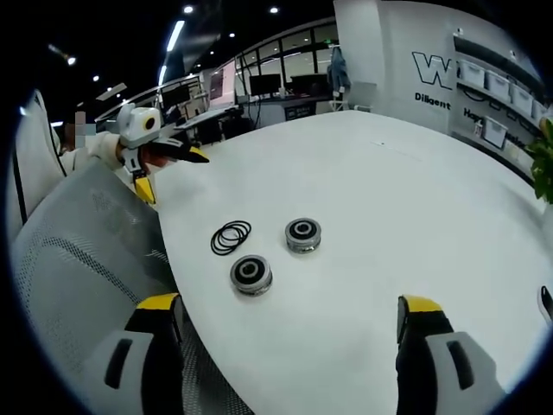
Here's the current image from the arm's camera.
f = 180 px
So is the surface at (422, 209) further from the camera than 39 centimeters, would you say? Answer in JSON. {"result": false}
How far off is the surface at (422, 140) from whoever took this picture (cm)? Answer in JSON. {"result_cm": 50.7}
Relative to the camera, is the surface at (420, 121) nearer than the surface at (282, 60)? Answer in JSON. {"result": true}
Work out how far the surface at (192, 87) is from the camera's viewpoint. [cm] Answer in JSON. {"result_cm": 391.9}
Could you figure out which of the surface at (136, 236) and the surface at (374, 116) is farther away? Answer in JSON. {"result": "surface at (374, 116)"}
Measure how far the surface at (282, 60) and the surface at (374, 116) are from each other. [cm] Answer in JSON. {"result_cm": 401.8}
